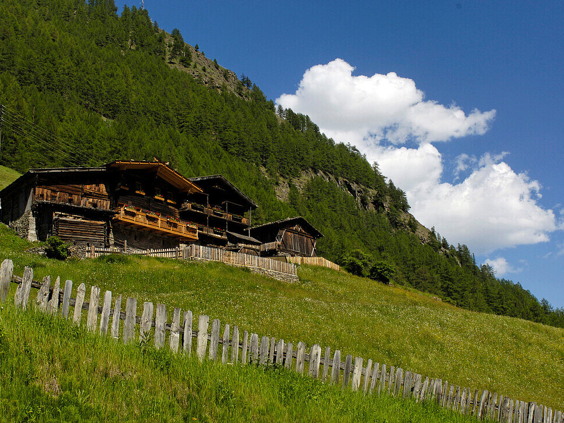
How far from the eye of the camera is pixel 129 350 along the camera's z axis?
7544 mm

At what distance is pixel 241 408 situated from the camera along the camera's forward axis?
7.01 m

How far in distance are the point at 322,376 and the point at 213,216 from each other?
42.6 meters

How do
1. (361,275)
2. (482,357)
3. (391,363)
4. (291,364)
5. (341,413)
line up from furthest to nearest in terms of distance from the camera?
1. (361,275)
2. (482,357)
3. (391,363)
4. (291,364)
5. (341,413)

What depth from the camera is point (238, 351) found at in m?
10.1

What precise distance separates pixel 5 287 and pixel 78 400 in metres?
3.82

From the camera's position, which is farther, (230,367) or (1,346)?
(230,367)

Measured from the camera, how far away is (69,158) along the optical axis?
257 feet

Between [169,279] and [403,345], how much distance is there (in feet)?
52.7

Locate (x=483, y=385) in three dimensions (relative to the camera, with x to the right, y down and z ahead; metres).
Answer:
(9.67, 8.35, 20.01)

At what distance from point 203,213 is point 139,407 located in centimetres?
4460

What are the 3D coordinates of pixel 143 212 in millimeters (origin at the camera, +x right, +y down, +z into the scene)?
(-13631, 69, 40720)

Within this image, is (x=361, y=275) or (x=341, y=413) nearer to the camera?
(x=341, y=413)

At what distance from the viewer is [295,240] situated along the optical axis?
63146 mm

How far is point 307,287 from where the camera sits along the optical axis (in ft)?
128

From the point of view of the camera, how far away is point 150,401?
20.8ft

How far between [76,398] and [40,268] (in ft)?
73.7

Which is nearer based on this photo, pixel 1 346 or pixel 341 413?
pixel 1 346

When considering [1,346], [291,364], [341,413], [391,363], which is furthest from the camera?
[391,363]

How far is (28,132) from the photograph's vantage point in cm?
7900

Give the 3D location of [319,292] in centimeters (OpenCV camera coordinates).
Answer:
(339, 743, 3800)

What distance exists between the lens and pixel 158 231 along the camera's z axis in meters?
41.9

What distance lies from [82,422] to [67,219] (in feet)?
112
